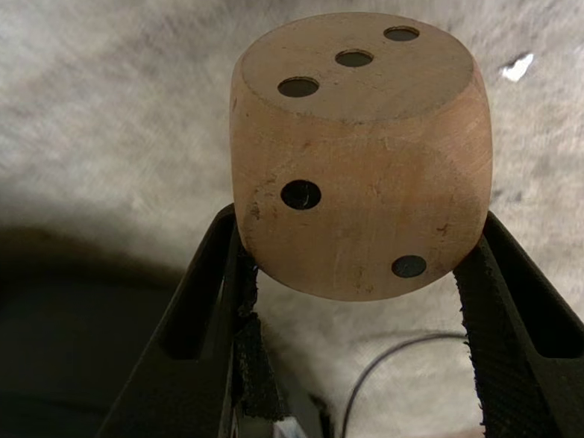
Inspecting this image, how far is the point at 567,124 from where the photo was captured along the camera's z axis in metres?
0.31

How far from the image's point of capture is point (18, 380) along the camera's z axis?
30.2cm

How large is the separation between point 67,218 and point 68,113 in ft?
0.35

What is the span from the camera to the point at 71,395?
11.80 inches

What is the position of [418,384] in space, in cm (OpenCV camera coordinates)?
(16.0, 20.9, 59.5)

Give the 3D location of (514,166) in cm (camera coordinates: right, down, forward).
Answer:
(15.9, -3.7, 33.7)

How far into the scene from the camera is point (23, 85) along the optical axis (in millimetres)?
284

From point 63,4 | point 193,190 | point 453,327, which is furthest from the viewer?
point 453,327

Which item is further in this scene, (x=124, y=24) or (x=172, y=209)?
(x=172, y=209)

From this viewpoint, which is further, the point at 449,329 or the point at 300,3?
the point at 449,329

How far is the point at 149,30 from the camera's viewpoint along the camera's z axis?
259mm

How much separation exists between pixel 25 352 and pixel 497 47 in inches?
13.84

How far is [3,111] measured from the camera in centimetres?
29.8

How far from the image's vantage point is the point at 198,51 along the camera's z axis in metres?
0.27

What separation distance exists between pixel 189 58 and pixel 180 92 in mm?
24

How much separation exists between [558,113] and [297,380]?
0.41 meters

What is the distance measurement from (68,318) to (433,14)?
1.046 ft

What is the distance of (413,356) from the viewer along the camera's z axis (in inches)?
21.46

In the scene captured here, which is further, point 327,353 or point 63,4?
point 327,353

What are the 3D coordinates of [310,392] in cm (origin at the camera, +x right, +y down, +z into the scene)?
(2.4, 22.1, 60.4)

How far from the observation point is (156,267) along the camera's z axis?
1.398ft

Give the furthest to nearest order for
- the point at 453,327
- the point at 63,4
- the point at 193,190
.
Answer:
the point at 453,327 > the point at 193,190 > the point at 63,4

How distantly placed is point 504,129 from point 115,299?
0.32 meters
